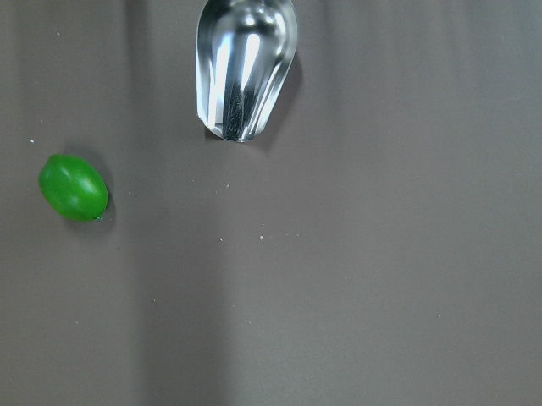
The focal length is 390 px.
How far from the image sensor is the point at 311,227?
15.51 inches

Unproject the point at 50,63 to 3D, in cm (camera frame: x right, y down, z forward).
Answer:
(-23.6, -14.8, 41.6)

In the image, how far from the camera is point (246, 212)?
398 mm

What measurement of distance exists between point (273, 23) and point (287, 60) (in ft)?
0.128

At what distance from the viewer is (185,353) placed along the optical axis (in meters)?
0.392

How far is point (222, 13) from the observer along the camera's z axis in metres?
0.375

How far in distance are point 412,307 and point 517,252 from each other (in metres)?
0.116

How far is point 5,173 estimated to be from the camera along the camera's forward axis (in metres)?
0.411

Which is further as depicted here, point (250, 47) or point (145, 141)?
point (145, 141)

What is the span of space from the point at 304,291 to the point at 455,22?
12.36 inches

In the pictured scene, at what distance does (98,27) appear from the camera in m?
0.416

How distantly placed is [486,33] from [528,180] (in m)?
0.155

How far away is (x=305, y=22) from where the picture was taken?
1.334ft

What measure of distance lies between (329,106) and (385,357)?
0.256 metres

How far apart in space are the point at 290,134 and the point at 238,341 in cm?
21.4

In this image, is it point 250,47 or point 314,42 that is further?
point 314,42

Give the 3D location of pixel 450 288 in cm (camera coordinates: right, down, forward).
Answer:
(17.5, 8.6, 38.4)

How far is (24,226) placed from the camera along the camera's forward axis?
1.335 ft

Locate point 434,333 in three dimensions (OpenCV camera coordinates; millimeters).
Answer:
(159, 129, 383)

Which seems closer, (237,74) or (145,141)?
(237,74)

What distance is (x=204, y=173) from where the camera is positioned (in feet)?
1.318
